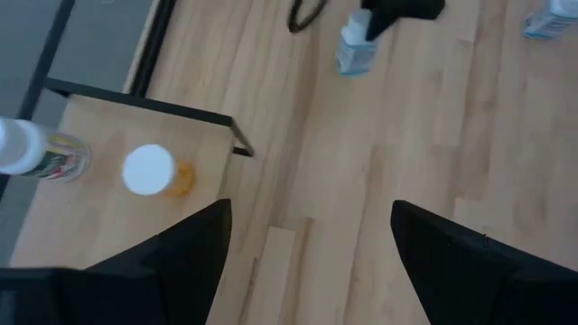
From the camera's view, which way would the small white bottle near x=356, y=52 have to be slid to move it toward the gripper, right or left? -> Left.
A laser rangefinder at the camera fires one pulse that strikes both the white cap near x=149, y=167 and the small white bottle near x=356, y=52. Does the reflection off the white cap near x=149, y=167 come back earlier? -> Yes.
Which way does the white cap near x=149, y=167 travel if it's shoved inward, toward the photo's middle, right or left? -> Right.
When the white cap near x=149, y=167 is spotted before the small white bottle near x=356, y=52 during a straight side-to-side glance across the photo, toward which side, left or right, is the glance moving? -> Right.
Treated as a south-up map, would the white cap near x=149, y=167 lie to the north of the small white bottle near x=356, y=52? -> Yes.
